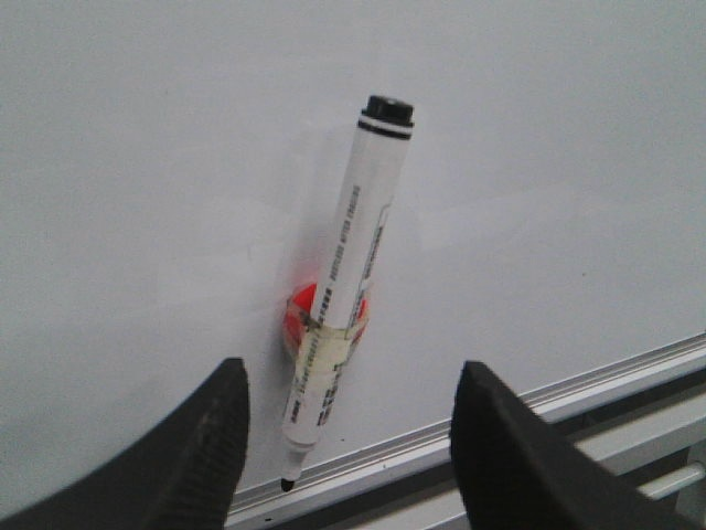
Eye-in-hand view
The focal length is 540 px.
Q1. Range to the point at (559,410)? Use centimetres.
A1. 25.7 centimetres

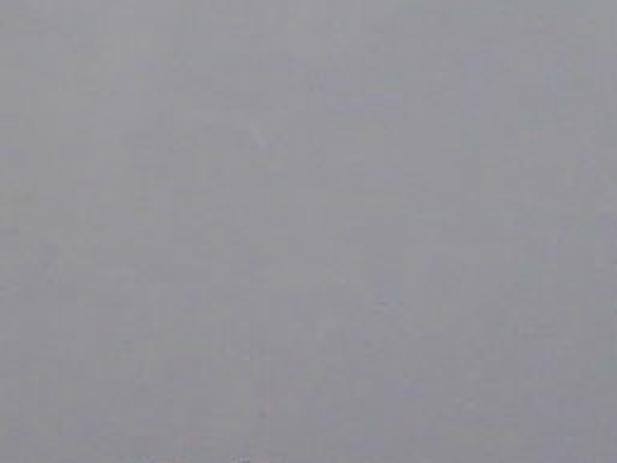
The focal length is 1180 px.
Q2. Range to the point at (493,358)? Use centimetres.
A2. 28.4 centimetres

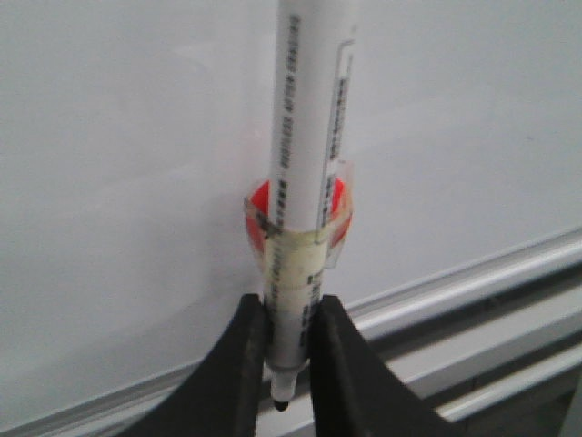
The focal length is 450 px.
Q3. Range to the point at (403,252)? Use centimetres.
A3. 21.7 centimetres

